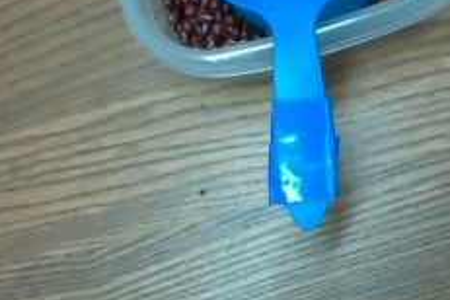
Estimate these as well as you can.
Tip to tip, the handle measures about 8 cm.
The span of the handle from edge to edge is 2 cm.
